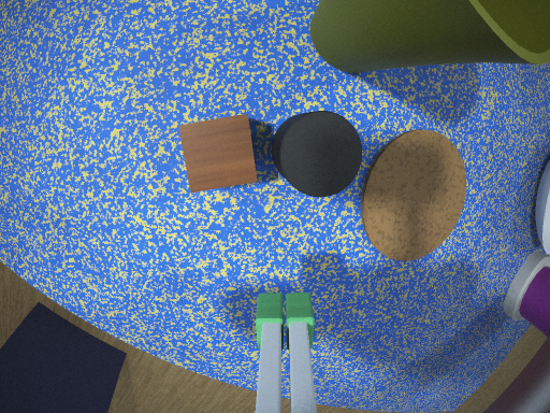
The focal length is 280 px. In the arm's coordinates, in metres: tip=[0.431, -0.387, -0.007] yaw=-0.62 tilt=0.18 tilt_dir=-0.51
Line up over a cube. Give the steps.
Cube: at (218, 153)
Where the gripper would land: (264, 244)
Offset right in the image ≈ -0.020 m
Offset up in the image ≈ 0.057 m
Image right, in the arm's axes = (cos(yaw), sin(yaw)) = (cos(-0.62), sin(-0.62)) = (0.814, -0.581)
Image up, in the arm's axes = (-sin(yaw), cos(yaw)) = (0.581, 0.814)
Move = offset right × image right + offset up × image up = -0.020 × (0.814, -0.581) + 0.057 × (0.581, 0.814) = (0.017, 0.058) m
New position = tip + move = (0.431, -0.387) + (0.017, 0.058) = (0.448, -0.329) m
Length of the move = √(0.017² + 0.058²) = 0.060 m
Lined up already (within 0.02 m)? 0.060 ≥ 0.02, so no
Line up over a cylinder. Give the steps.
Cylinder: at (317, 153)
Where the gripper would land: (264, 244)
Offset right in the image ≈ 0.024 m
Offset up in the image ≈ 0.054 m
Image right, in the arm's axes = (cos(yaw), sin(yaw)) = (cos(-0.62), sin(-0.62)) = (0.814, -0.581)
Image up, in the arm's axes = (-sin(yaw), cos(yaw)) = (0.581, 0.814)
Move = offset right × image right + offset up × image up = 0.024 × (0.814, -0.581) + 0.054 × (0.581, 0.814) = (0.051, 0.030) m
New position = tip + move = (0.431, -0.387) + (0.051, 0.030) = (0.482, -0.357) m
Length of the move = √(0.051² + 0.030²) = 0.059 m
Lined up already (within 0.02 m)? 0.059 ≥ 0.02, so no
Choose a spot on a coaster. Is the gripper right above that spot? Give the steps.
Coaster: at (413, 195)
Where the gripper would land: (264, 244)
Offset right in the image ≈ 0.097 m
Offset up in the image ≈ 0.024 m
Image right, in the arm's axes = (cos(yaw), sin(yaw)) = (cos(-0.62), sin(-0.62)) = (0.814, -0.581)
Image up, in the arm's axes = (-sin(yaw), cos(yaw)) = (0.581, 0.814)
Move = offset right × image right + offset up × image up = 0.097 × (0.814, -0.581) + 0.024 × (0.581, 0.814) = (0.093, -0.037) m
New position = tip + move = (0.431, -0.387) + (0.093, -0.037) = (0.524, -0.424) m
Length of the move = √(0.093² + (-0.037)²) = 0.100 m
Lined up (within 0.02 m)? 0.100 ≥ 0.02, so no
